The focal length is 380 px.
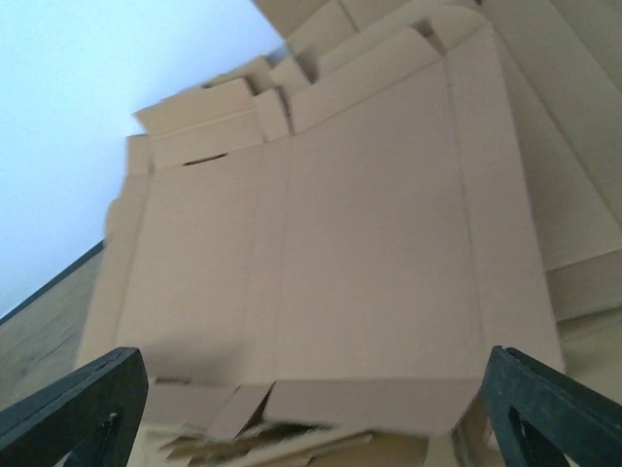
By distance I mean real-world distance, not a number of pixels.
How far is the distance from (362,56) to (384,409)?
247mm

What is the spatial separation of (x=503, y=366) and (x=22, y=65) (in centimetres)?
38.2

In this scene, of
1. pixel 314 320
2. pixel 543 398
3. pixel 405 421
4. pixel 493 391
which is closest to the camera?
pixel 543 398

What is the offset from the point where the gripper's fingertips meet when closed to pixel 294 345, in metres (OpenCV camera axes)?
(-0.011, 0.037, 0.146)

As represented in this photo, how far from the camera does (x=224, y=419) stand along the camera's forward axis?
0.224 metres

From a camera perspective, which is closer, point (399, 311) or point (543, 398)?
point (543, 398)

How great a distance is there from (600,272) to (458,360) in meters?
0.076

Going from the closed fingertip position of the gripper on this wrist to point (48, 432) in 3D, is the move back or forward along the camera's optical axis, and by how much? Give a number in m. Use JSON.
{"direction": "back", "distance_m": 0.032}

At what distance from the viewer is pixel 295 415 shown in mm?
199

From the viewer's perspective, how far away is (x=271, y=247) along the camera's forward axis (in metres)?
0.289

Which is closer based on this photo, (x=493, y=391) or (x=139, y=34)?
(x=493, y=391)

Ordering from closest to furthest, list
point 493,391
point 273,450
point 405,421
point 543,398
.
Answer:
point 543,398, point 493,391, point 405,421, point 273,450

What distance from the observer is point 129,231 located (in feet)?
1.206

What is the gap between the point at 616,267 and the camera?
17.1 centimetres

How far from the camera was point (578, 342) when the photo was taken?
181mm

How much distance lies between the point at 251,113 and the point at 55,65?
16.1cm

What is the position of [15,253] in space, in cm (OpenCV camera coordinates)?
(-36.8, 2.5, 46.9)

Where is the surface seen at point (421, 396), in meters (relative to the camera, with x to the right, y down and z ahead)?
(0.052, 0.075, 0.175)

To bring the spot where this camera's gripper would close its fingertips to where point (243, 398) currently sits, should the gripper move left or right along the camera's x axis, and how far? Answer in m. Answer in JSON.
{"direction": "left", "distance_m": 0.043}

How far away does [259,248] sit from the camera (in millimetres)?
294

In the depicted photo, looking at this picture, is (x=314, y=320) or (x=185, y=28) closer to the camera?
(x=314, y=320)

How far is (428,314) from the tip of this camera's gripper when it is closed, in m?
0.128

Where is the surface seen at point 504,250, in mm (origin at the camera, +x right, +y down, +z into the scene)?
(103, 9, 198)

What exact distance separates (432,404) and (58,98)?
1.222 feet

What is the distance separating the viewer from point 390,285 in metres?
0.229

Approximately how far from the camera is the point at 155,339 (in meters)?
0.308

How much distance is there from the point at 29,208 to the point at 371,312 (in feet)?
1.330
